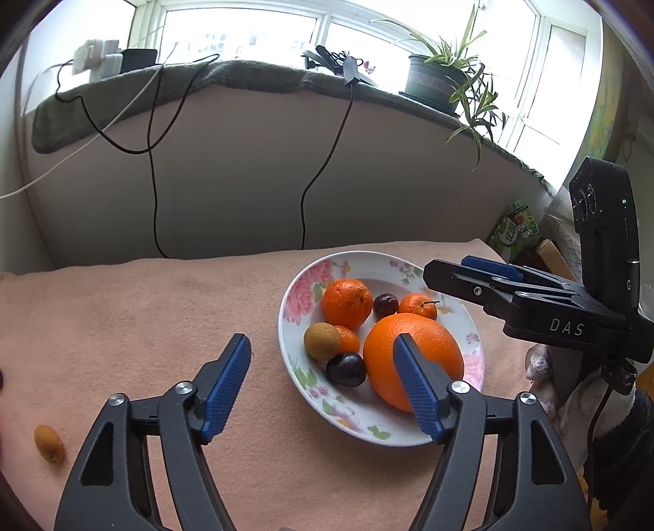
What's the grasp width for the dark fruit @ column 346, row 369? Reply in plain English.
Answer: A gripper closing on the dark fruit @ column 346, row 369 needs an opening of about 1.1 in.
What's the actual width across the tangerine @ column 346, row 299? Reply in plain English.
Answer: Edge to edge, the tangerine @ column 346, row 299 spans 1.6 in.
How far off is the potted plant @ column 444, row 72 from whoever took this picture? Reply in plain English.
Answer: From where the picture was taken, the potted plant @ column 444, row 72 is about 12.9 in away.
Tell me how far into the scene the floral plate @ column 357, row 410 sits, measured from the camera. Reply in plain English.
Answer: The photo places the floral plate @ column 357, row 410 at a depth of 5.7 in.
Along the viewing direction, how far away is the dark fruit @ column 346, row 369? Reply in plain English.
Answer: Measured from the camera, the dark fruit @ column 346, row 369 is 6.1 in away.
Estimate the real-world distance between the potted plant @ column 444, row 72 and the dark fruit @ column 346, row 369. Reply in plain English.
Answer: The real-world distance between the potted plant @ column 444, row 72 and the dark fruit @ column 346, row 369 is approximately 20.8 in.
